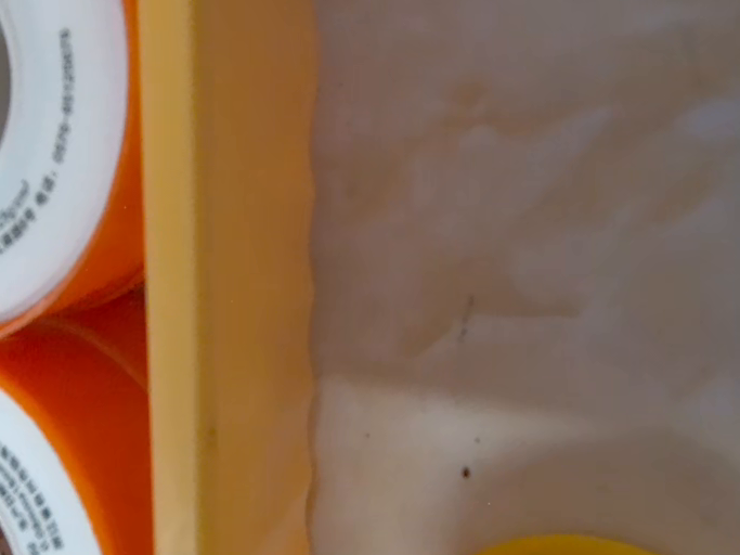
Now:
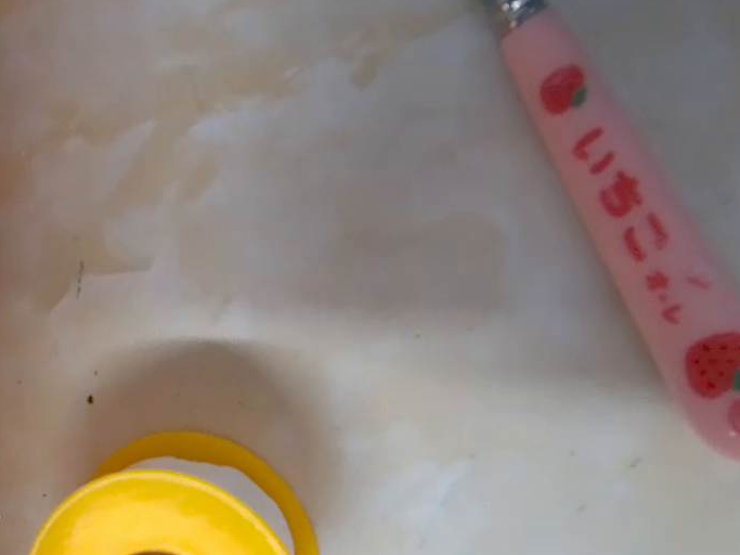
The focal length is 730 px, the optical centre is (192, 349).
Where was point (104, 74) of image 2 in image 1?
[537, 38]
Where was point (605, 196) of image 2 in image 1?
out of view
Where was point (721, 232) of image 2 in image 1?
out of view
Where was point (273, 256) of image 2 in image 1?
out of view
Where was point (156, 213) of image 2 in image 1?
[599, 240]
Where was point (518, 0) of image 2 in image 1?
out of view
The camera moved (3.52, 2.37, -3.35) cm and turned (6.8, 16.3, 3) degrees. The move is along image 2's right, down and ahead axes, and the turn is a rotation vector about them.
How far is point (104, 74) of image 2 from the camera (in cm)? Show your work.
Same point in image 1: (537, 38)
Lens distortion: small, but non-square pixels can throw off triangulation
Depth ≈ 15.7 cm
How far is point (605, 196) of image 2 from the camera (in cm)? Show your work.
Same point in image 1: out of view, so can't triangulate
Depth ≈ 12.8 cm
